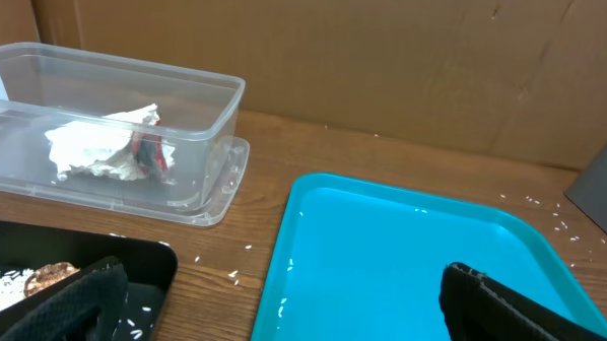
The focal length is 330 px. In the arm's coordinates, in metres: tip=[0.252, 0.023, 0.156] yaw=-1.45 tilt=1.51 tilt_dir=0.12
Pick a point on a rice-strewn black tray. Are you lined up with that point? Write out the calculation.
Rice-strewn black tray: at (10, 246)
Spot straight below the gripper: below the image
Gap right in the image ≈ -0.200 m
Gap up in the image ≈ 0.127 m
Image right, in the arm's axes = (cos(yaw), sin(yaw)) = (cos(-1.45), sin(-1.45)) = (0.121, -0.993)
Image up, in the arm's axes = (-sin(yaw), cos(yaw)) = (0.993, 0.121)
Move = gap right × image right + gap up × image up = -0.200 × (0.121, -0.993) + 0.127 × (0.993, 0.121) = (0.102, 0.214) m
Target = tip + move = (0.252, 0.023) + (0.102, 0.214) = (0.354, 0.237) m
Distance to move = √(0.102² + 0.214²) = 0.237 m
Lined up (within 0.02 m)? 0.237 ≥ 0.02, so no
